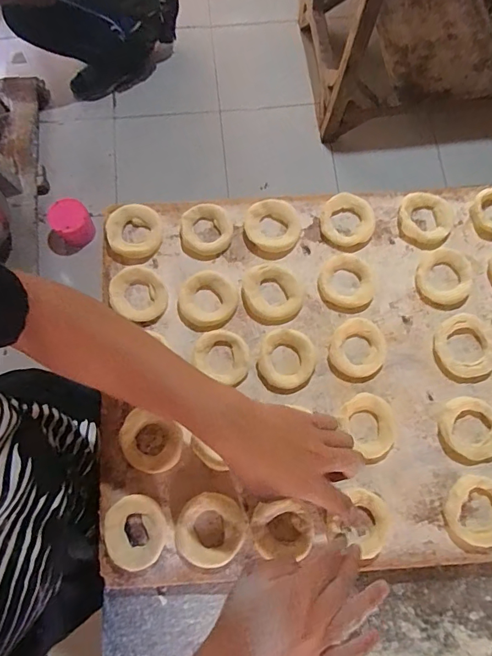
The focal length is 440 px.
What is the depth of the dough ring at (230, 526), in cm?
45.2
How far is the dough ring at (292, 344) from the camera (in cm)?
49.3
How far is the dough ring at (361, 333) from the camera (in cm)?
49.4
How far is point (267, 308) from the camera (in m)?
0.501
